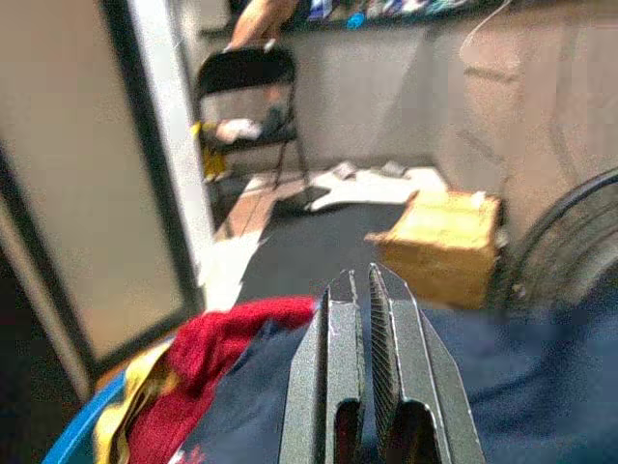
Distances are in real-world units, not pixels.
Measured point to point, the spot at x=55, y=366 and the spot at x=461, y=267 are 97.9 cm apart.
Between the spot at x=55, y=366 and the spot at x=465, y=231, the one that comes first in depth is the spot at x=55, y=366.
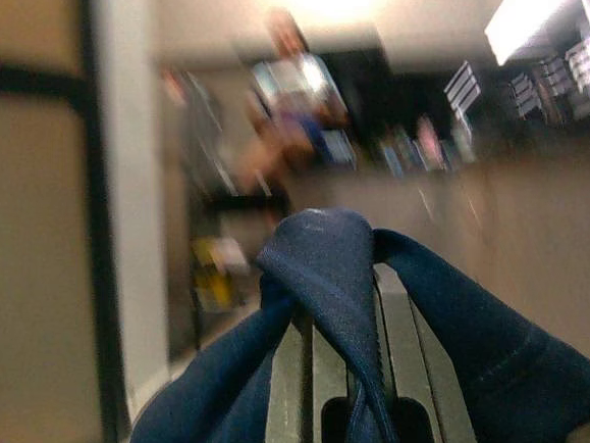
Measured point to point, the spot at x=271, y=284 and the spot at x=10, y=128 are 108.2 cm apart.
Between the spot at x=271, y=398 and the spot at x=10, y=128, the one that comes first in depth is the spot at x=271, y=398.
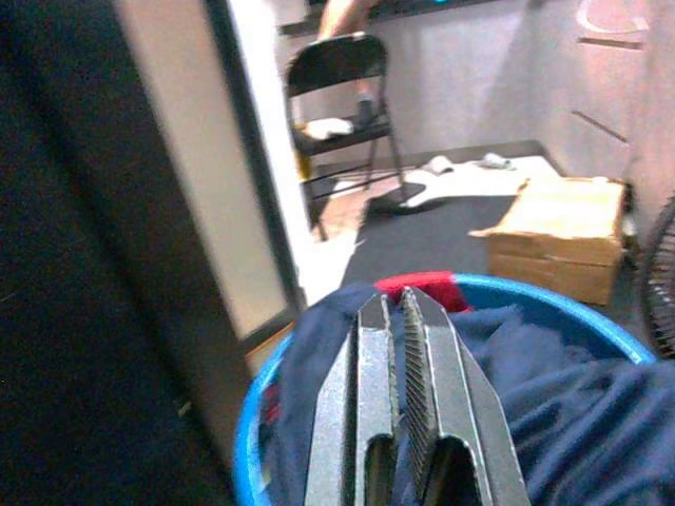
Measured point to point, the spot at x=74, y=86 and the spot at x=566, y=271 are 116.8 cm apart.
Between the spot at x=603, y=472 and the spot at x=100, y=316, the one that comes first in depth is the spot at x=603, y=472.
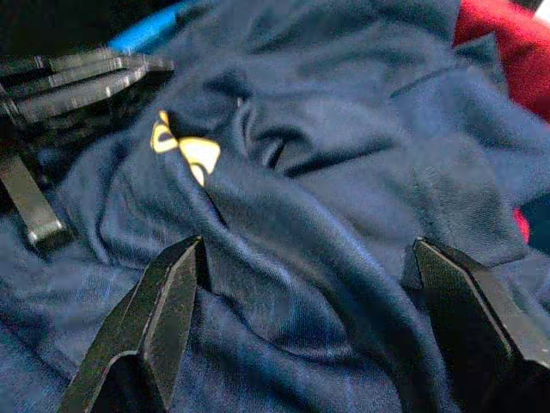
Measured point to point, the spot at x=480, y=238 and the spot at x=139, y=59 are 14.5 cm apart.
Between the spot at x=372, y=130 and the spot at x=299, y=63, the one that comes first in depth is the spot at x=372, y=130.
